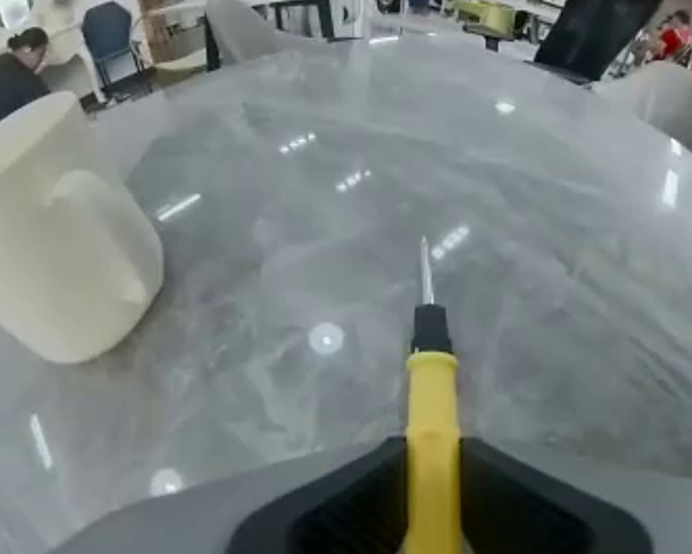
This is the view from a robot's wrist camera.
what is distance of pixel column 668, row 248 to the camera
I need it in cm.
Close to 16.3 centimetres.

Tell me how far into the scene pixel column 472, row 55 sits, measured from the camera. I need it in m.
Close to 0.414 metres.

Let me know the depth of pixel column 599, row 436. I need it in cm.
It's 10.1 centimetres away.

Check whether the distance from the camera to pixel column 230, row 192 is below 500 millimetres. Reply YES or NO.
YES

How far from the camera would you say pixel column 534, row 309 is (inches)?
5.7 inches, roughly.

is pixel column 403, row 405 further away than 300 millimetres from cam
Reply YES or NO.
NO

